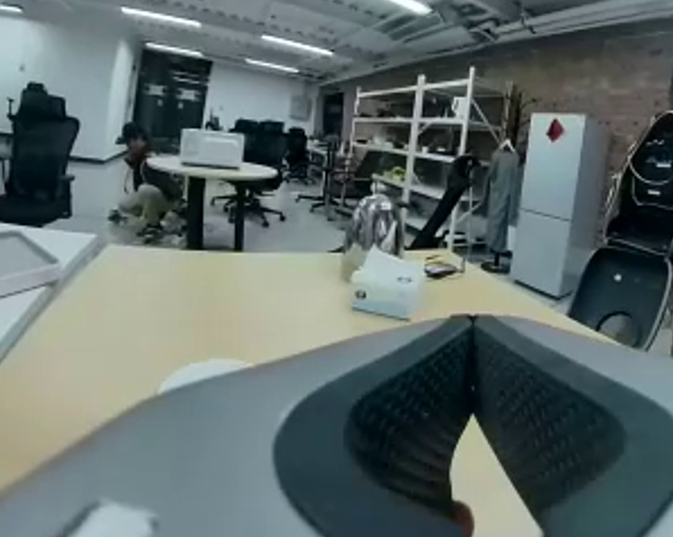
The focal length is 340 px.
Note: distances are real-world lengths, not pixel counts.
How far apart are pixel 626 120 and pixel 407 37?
2.97m

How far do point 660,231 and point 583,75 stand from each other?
2.52 m

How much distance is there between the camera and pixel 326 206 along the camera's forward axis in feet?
16.65

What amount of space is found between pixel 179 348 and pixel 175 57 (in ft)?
19.92

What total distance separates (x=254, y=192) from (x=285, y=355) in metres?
3.87

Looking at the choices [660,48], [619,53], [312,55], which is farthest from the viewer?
[312,55]

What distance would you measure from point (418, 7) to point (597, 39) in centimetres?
178.3

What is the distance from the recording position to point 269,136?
4073 mm

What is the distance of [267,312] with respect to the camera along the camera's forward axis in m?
0.71

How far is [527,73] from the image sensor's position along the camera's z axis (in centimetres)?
277.9

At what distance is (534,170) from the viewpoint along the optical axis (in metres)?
2.35

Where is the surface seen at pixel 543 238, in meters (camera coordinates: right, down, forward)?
(1.611, -0.165, 2.401)

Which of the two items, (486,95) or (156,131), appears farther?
(156,131)

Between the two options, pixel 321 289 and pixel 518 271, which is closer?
pixel 321 289

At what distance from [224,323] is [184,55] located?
602.3 centimetres

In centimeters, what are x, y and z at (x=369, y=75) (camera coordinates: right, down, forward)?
(37.3, -309.6, 502.3)

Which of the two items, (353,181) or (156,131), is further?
(156,131)

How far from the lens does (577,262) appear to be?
240.6 centimetres

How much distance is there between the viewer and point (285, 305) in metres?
0.74

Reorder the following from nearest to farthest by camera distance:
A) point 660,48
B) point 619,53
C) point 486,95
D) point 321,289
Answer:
1. point 321,289
2. point 660,48
3. point 619,53
4. point 486,95

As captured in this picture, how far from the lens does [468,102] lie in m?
2.88

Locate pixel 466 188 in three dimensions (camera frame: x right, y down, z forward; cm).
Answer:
(63.8, -38.6, 160.3)

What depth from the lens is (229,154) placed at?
2.58 metres
